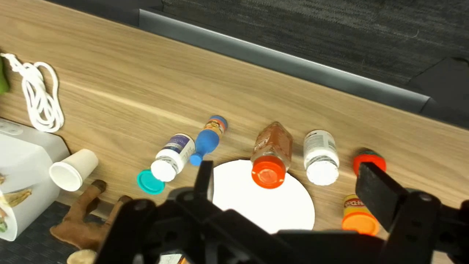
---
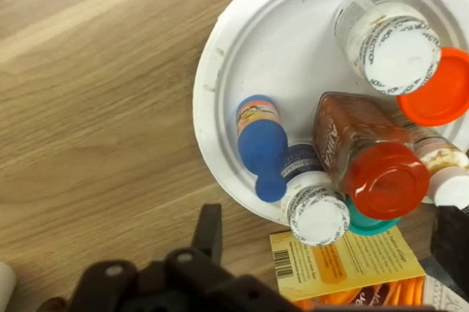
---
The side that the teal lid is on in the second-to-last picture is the left.
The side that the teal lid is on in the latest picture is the right.
